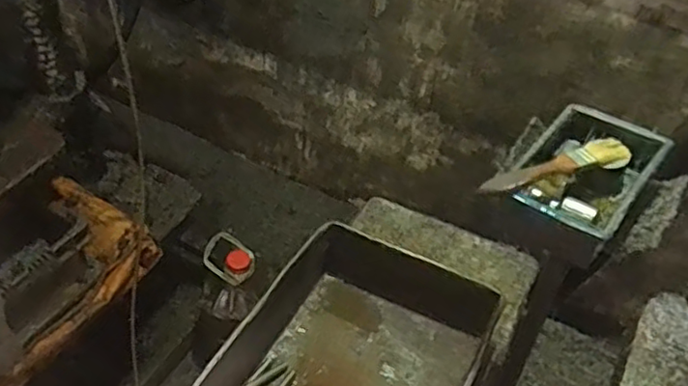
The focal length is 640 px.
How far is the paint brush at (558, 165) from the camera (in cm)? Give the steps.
Edges: (478, 187), (631, 154)
Real span across the line of sight ≈ 13.9 cm
Apparent span = sqrt((631 - 478)^2 + (187 - 154)^2) = 157 px
Distance from the camera = focal length * real span / apparent span = 640 * 13.9 / 157 = 56.7 cm
